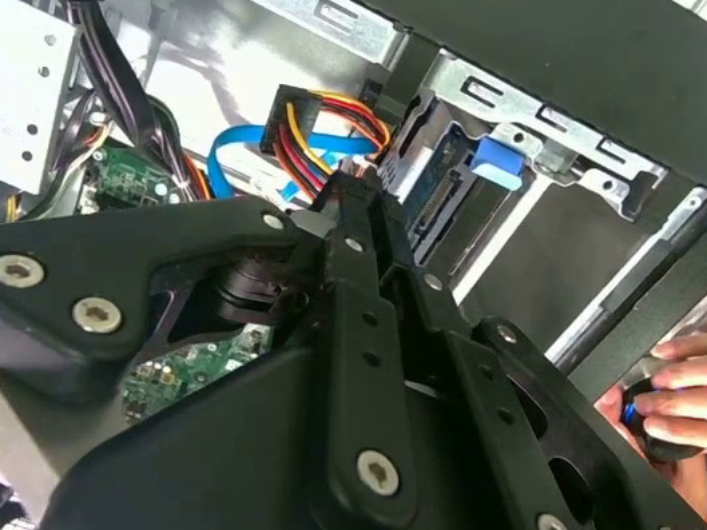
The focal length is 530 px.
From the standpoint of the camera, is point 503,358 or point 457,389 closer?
point 457,389

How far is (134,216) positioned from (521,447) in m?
0.072

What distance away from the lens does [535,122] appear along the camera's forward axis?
0.517ft

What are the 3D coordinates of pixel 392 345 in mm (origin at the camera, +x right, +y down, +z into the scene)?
(6, 13, 88)

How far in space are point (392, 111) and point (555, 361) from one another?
11.7 centimetres

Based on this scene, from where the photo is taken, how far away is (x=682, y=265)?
17.7 centimetres

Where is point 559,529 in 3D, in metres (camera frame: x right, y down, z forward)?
(0.026, 0.033, 0.069)

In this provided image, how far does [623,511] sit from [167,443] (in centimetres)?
7.1

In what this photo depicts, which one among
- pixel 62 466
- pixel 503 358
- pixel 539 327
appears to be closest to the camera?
pixel 62 466

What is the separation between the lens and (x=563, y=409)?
0.105 m

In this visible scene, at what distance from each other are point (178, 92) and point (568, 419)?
0.293m

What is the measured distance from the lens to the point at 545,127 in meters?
0.159

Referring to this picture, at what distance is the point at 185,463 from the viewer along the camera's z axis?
2.38 inches

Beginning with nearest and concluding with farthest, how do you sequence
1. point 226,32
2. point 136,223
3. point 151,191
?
point 136,223
point 226,32
point 151,191

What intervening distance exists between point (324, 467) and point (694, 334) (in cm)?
44.6

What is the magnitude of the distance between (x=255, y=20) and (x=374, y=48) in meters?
0.179

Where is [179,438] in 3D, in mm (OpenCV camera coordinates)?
(-21, 21, 63)

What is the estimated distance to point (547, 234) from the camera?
0.271 m

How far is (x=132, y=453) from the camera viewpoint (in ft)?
0.191

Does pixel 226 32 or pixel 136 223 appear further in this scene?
pixel 226 32

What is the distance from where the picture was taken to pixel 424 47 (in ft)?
0.480

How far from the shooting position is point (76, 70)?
0.236 meters

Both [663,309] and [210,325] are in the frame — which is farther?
[663,309]
